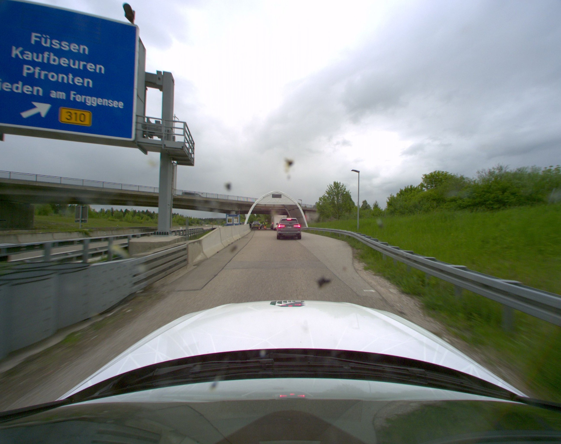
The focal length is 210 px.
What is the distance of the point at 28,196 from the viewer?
32731mm

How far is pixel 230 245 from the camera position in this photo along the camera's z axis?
13186 millimetres

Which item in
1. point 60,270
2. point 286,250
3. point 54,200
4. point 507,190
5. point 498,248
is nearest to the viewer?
point 60,270

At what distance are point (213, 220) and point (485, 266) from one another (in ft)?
215

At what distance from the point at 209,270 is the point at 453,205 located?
19.2 meters

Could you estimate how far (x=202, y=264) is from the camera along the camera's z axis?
7627 mm

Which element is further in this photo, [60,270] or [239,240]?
[239,240]

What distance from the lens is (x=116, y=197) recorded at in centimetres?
3864

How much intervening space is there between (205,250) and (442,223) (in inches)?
440

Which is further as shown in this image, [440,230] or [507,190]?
[507,190]

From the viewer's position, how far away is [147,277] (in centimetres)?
459

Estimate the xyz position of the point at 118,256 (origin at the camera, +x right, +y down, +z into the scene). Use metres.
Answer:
(-7.11, 1.50, 9.03)

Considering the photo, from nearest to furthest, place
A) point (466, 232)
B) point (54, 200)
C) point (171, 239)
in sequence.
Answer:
point (466, 232) < point (171, 239) < point (54, 200)

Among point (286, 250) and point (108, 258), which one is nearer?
point (108, 258)

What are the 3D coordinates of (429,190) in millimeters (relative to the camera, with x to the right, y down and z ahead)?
(17737, -3695, 25665)

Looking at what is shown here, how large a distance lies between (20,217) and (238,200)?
128ft

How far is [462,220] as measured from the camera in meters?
9.86

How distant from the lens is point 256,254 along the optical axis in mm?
9422

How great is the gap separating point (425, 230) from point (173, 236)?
13.3m

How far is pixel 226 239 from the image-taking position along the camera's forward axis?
1330 centimetres

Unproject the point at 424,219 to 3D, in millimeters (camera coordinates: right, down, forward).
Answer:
(8615, -75, 12946)

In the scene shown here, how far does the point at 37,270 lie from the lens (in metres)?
2.89

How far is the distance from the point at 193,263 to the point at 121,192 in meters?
40.2
